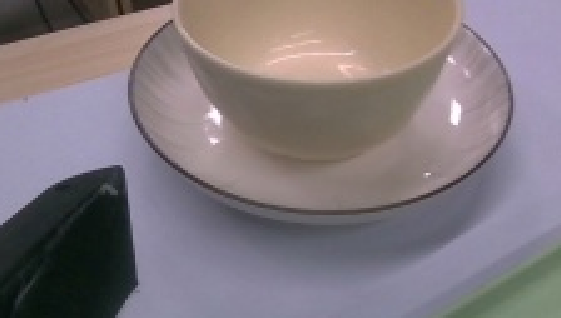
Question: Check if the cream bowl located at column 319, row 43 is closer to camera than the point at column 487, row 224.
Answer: No.

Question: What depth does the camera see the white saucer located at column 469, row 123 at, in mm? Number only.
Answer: 257

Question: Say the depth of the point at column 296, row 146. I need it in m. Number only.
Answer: 0.221

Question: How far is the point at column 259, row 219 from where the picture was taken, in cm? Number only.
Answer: 23.4

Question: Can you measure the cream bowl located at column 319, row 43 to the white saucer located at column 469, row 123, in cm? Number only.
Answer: 9.2

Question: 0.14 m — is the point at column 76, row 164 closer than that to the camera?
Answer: No.

